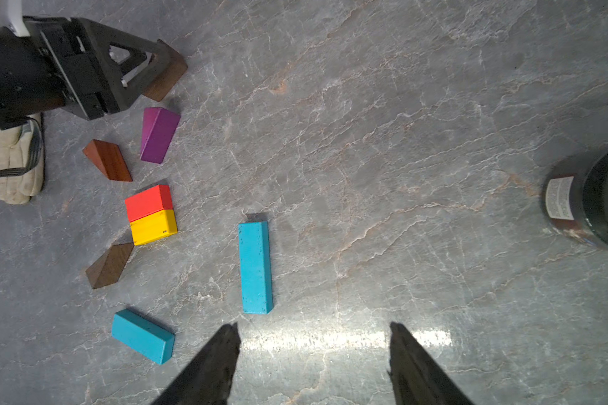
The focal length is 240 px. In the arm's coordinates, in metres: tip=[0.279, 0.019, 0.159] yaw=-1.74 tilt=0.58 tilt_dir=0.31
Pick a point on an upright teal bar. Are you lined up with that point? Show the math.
Upright teal bar: pixel (255, 268)
Spot straight below the gripper: (352, 266)
Offset right in the picture ≈ -0.100 m
Offset up in the picture ≈ -0.005 m
Picture right, in the arm's axes = (cos(yaw), sin(yaw)) = (cos(-1.74), sin(-1.74)) = (-0.168, -0.986)
Picture up, in the arm's axes = (-sin(yaw), cos(yaw)) = (0.986, -0.168)
Move = offset right × picture right + offset up × picture up = -0.100 × (-0.168, -0.986) + (-0.005) × (0.986, -0.168) = (0.012, 0.099) m
New position = tip + move = (0.279, 0.019) + (0.012, 0.099) = (0.291, 0.118) m
Length of the move = √(0.012² + 0.099²) = 0.100 m
Lined up (within 0.02 m)? 0.100 ≥ 0.02, so no
